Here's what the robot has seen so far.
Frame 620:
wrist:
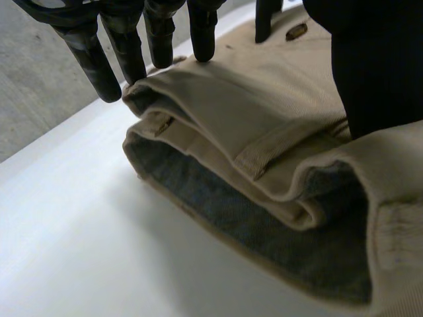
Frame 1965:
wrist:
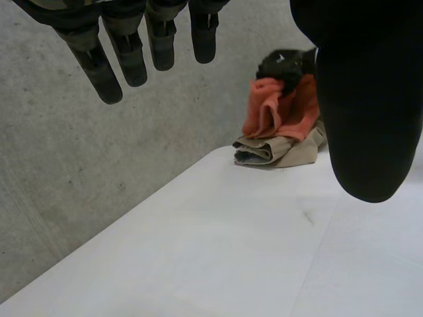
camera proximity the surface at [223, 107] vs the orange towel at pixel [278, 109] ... the orange towel at pixel [278, 109]
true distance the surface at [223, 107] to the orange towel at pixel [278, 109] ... 48.3 cm
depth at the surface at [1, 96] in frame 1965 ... 53.8 cm
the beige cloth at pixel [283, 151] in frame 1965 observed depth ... 62.3 cm
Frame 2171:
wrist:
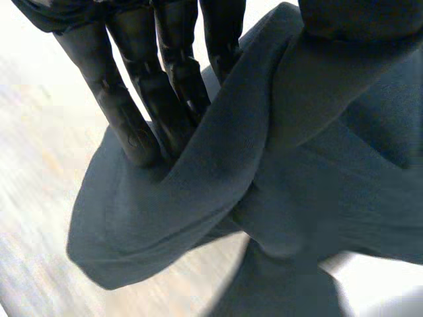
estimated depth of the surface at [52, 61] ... 62.6 cm
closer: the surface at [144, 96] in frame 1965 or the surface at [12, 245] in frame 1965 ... the surface at [12, 245] in frame 1965
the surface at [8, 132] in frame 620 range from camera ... 49.2 cm
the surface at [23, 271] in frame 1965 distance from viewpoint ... 54.9 cm
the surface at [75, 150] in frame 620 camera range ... 34.1 cm
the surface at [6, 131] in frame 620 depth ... 49.0 cm
